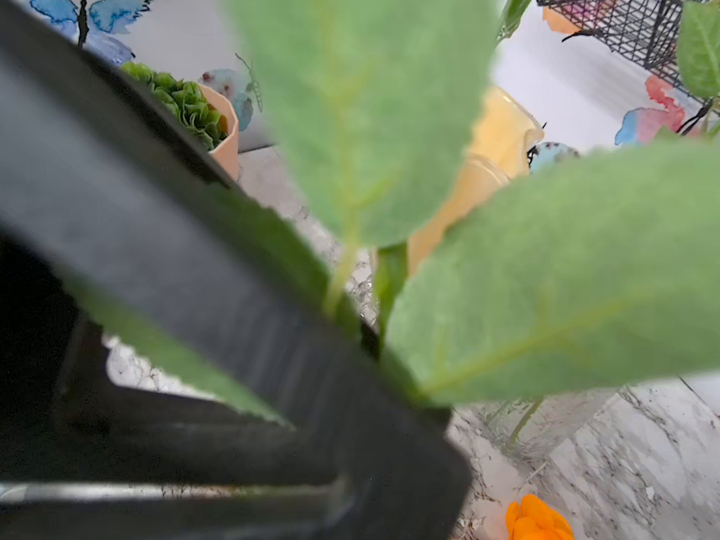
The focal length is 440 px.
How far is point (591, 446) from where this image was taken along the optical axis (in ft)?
1.362

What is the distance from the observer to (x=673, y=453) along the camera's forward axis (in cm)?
42.3

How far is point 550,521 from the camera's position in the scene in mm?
321

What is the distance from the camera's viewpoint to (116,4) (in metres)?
0.507

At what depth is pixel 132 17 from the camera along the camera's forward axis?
1.710ft

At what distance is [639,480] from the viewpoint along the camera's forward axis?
399mm

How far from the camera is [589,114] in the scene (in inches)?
20.54

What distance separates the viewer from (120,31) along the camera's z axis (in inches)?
20.57

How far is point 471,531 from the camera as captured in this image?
0.351 m
